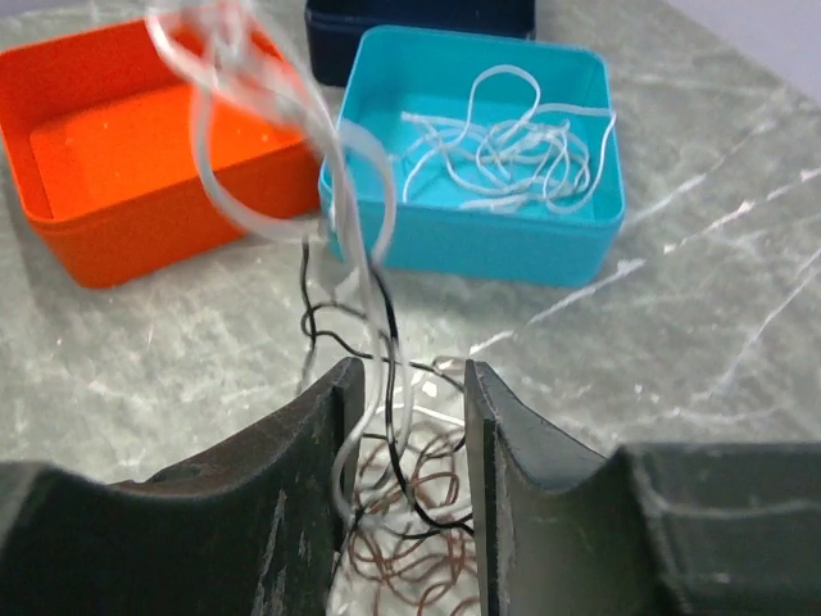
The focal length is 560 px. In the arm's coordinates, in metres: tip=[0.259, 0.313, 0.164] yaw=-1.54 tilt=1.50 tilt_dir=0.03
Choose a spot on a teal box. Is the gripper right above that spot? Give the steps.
Teal box: pixel (484, 141)
Where the gripper would land: (401, 526)
Error right in the image ≈ 0.051 m
Error up in the image ≈ 0.278 m
Image right, in the arm's axes = (cos(yaw), sin(yaw)) = (cos(-1.54), sin(-1.54)) = (0.031, -1.000)
Image up, in the arm's axes = (-sin(yaw), cos(yaw)) = (1.000, 0.031)
Move = error right × image right + error up × image up = 0.051 × (0.031, -1.000) + 0.278 × (1.000, 0.031) = (0.280, -0.042) m
Target = tip + move = (0.259, 0.313) + (0.280, -0.042) = (0.539, 0.271) m
Distance to move = √(0.280² + (-0.042)²) = 0.283 m
Lined up (within 0.02 m)? 0.283 ≥ 0.02, so no
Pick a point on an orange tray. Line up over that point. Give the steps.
Orange tray: pixel (125, 141)
Where the gripper would land: (401, 526)
Error right in the image ≈ -0.220 m
Error up in the image ≈ 0.269 m
Image right, in the arm's axes = (cos(yaw), sin(yaw)) = (cos(-1.54), sin(-1.54)) = (0.031, -1.000)
Image up, in the arm's axes = (-sin(yaw), cos(yaw)) = (1.000, 0.031)
Move = error right × image right + error up × image up = -0.220 × (0.031, -1.000) + 0.269 × (1.000, 0.031) = (0.262, 0.228) m
Target = tip + move = (0.259, 0.313) + (0.262, 0.228) = (0.521, 0.541) m
Distance to move = √(0.262² + 0.228²) = 0.347 m
Lined up before moving (within 0.02 m)? 0.347 ≥ 0.02, so no
